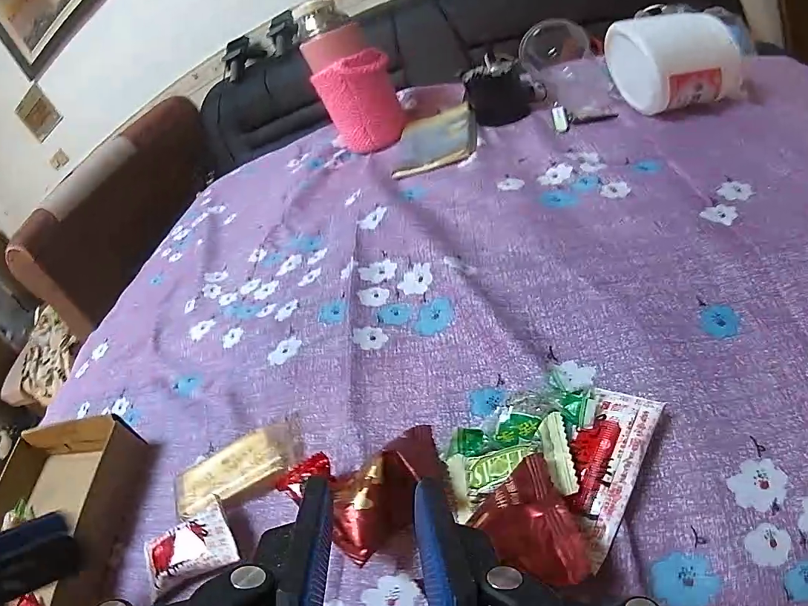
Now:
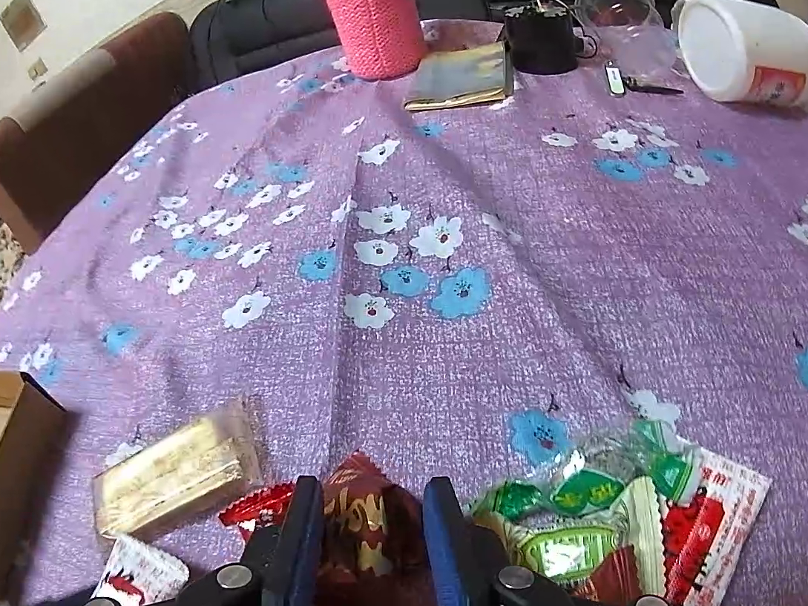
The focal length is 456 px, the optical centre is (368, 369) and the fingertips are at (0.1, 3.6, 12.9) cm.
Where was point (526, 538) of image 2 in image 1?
[475, 462]
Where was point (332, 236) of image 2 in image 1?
[342, 289]
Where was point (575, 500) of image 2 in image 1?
[509, 436]
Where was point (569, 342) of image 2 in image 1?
[503, 335]
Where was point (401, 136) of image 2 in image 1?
[388, 203]
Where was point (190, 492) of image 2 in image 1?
[247, 480]
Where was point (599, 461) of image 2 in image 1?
[522, 406]
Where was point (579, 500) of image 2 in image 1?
[512, 435]
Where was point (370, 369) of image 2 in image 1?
[373, 376]
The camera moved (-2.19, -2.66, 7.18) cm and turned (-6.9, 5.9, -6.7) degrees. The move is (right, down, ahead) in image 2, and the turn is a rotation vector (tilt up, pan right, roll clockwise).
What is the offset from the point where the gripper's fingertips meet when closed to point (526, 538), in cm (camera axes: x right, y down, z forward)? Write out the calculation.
In image 1: (475, 462)
Lens distortion: too large to triangulate
Estimated depth ≈ 11.2 cm
Right of the camera ≈ 4.3 cm
Down from the camera ≈ 4.6 cm
From the fingertips = (right, down, depth) - fingertips = (4.3, 4.6, 11.2) - (0.1, 3.6, 12.9) = (4.2, 1.0, -1.7) cm
If I closed now, would that point be between the fingertips? maybe
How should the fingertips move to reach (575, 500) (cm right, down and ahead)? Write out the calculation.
In image 1: (509, 436)
Lens distortion: too large to triangulate
Estimated depth ≈ 11.4 cm
Right of the camera ≈ 5.7 cm
Down from the camera ≈ 3.6 cm
From the fingertips = (right, down, depth) - fingertips = (5.7, 3.6, 11.4) - (0.1, 3.6, 12.9) = (5.6, 0.0, -1.5) cm
If I closed now, would that point be between the fingertips? no
